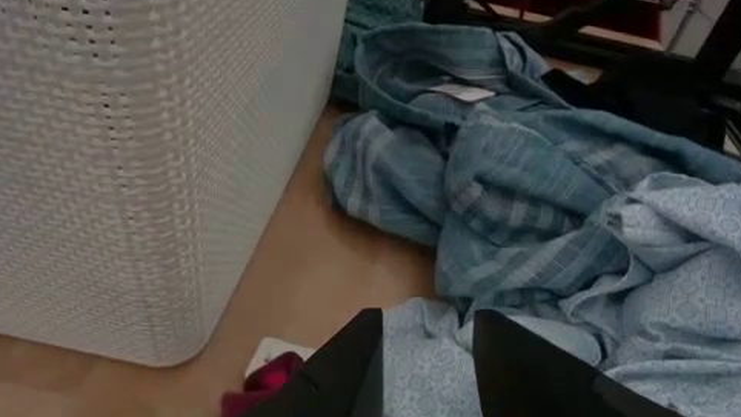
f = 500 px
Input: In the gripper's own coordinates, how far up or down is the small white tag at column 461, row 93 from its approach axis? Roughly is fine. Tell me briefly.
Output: It's 0.04 m up in the gripper's frame.
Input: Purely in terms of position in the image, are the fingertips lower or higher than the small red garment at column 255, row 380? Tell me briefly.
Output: The fingertips are higher in the image.
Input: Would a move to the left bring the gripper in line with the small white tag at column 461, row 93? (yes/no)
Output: No.
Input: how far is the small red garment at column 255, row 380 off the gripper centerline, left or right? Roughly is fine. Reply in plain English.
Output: For the small red garment at column 255, row 380: 0.07 m to the left.
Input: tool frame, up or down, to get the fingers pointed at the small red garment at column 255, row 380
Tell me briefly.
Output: You'd move down.
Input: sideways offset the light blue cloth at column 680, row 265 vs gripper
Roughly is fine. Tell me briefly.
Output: It's 0.13 m to the right.
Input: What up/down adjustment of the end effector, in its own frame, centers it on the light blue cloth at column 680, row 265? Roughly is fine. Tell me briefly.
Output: It's 0.03 m down.
